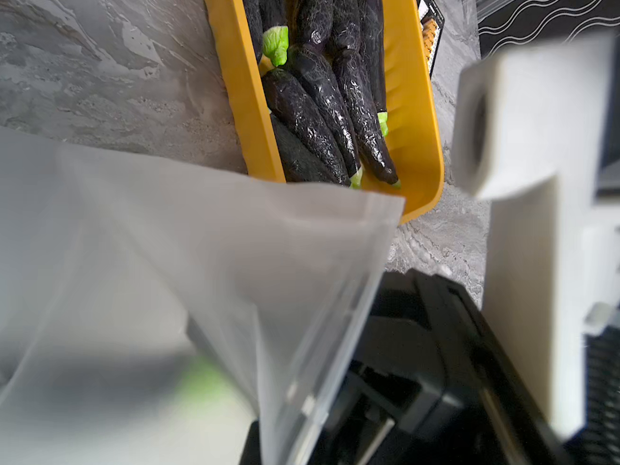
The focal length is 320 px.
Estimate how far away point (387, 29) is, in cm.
36.3
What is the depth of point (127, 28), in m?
0.249
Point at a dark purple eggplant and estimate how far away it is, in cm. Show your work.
Pixel: (316, 22)
Edges: (295, 18), (332, 22)
Size in pixels = √((332 − 295)² + (22 − 18)²) = 37 px
True size ≈ 3.7 cm
Depth = focal length × true size ÷ size in pixels = 320 × 3.7 ÷ 37 = 32.0 cm
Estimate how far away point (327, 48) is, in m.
0.331
